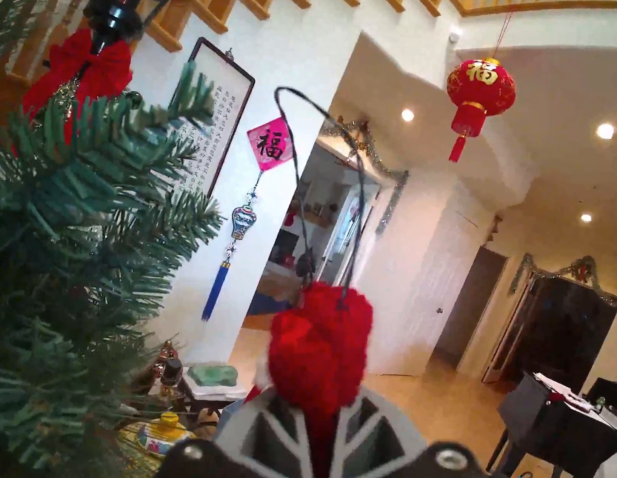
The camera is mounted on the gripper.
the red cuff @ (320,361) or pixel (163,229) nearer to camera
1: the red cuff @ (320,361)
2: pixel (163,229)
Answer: 1
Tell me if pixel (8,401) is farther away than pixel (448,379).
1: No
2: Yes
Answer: 1
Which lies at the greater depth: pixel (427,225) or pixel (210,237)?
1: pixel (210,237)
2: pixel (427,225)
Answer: 2
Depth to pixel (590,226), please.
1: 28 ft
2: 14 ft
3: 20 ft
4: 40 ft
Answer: 2
